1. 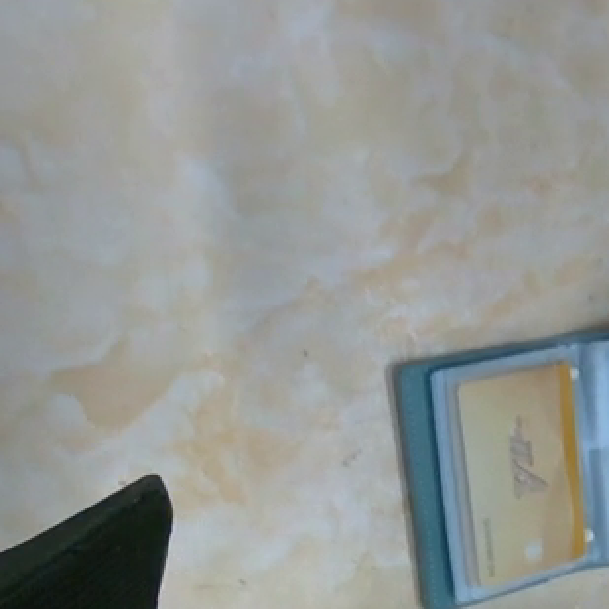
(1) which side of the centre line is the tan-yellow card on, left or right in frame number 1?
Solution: right
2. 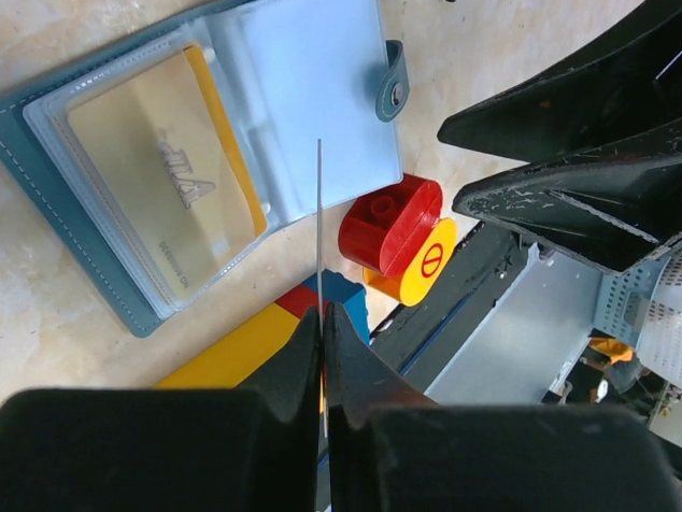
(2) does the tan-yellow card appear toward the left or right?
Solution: left
